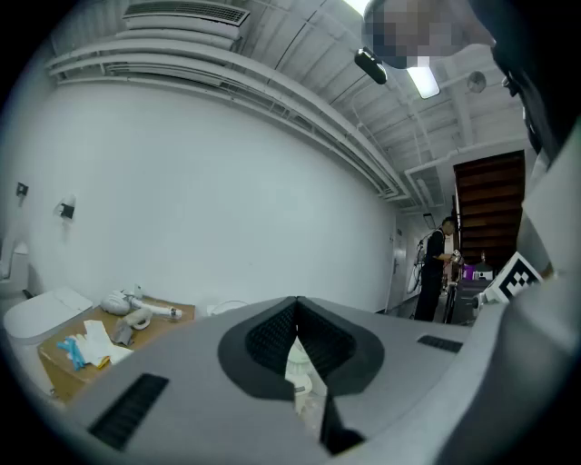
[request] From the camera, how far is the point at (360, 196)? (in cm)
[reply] Its depth is about 200.4 cm.
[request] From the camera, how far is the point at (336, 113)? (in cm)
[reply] Its depth is about 108.3 cm.
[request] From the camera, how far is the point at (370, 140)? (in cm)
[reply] Its depth is about 157.7 cm.
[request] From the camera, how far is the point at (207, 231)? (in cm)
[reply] Its depth is about 93.6 cm.
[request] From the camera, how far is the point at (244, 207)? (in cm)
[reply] Its depth is about 109.6 cm.
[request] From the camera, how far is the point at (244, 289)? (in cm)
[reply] Its depth is about 103.4 cm.
